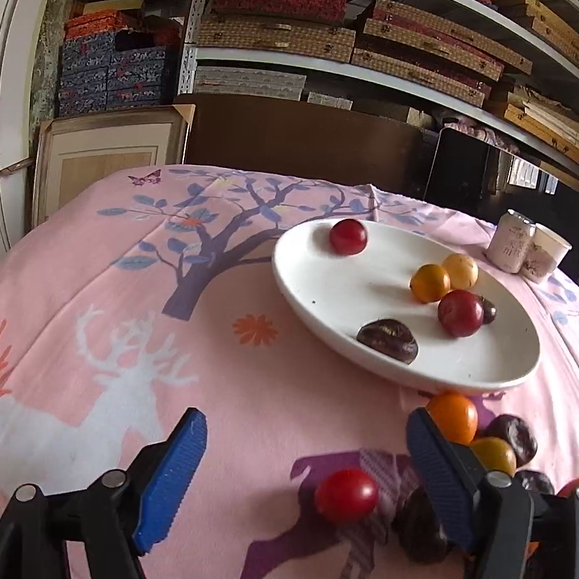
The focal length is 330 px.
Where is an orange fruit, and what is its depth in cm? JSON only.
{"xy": [451, 410], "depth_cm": 17.3}
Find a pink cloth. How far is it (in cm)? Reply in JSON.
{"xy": [141, 306], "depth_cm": 23.3}
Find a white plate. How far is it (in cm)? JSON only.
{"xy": [335, 294], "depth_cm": 28.6}
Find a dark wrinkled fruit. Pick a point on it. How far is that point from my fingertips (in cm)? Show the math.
Where the fingertips would meet: at (305, 415), depth ≈ 13.1 cm
Dark wrinkled fruit: at (389, 337), depth ≈ 21.2 cm
Forward = object depth - fingertip depth = 21.2 - 13.1 = 8.1 cm
Right of the fingertips ≈ 5.5 cm
Down from the fingertips ≈ -2.9 cm
Distance = sqrt(forward^2 + right^2 + down^2) = sqrt(8.1^2 + 5.5^2 + (-2.9)^2) = 10.2 cm
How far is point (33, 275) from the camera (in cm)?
22.4
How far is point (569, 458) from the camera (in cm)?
19.0
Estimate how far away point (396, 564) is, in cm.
12.9
